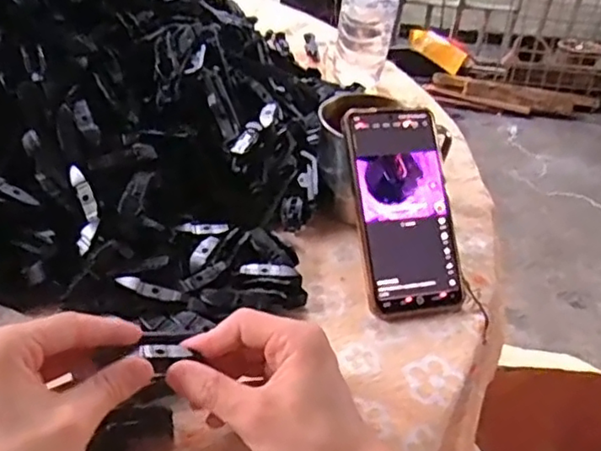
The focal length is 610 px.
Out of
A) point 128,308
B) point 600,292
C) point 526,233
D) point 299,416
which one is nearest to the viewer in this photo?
point 299,416

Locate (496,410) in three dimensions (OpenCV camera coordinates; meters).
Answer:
(0.296, 0.280, 0.933)

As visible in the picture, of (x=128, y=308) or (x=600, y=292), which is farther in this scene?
(x=600, y=292)

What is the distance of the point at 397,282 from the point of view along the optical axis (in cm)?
47.4

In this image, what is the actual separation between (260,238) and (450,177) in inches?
9.97

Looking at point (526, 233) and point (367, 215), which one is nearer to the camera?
point (367, 215)

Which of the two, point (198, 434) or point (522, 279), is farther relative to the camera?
point (522, 279)

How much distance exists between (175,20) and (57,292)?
299 millimetres

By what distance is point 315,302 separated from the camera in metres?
0.477

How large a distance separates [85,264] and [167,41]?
21.9 cm

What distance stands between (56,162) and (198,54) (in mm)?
175

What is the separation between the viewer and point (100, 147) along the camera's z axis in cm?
48.2

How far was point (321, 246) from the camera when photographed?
0.535m

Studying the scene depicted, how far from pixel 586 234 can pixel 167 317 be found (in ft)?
5.614

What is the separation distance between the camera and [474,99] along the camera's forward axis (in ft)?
7.663

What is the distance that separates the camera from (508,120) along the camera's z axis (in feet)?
7.569

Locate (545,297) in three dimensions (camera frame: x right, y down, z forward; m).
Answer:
(0.658, 0.192, 1.650)

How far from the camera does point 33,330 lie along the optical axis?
12.00 inches

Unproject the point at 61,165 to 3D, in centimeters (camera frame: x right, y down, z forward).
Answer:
(-18.5, -4.6, 47.0)

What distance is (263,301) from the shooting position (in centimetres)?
45.3

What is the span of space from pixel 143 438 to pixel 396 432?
15.8 centimetres

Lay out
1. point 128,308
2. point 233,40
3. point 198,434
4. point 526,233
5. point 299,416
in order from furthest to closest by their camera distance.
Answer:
point 526,233 > point 233,40 > point 128,308 > point 198,434 > point 299,416

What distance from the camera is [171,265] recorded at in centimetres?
45.6
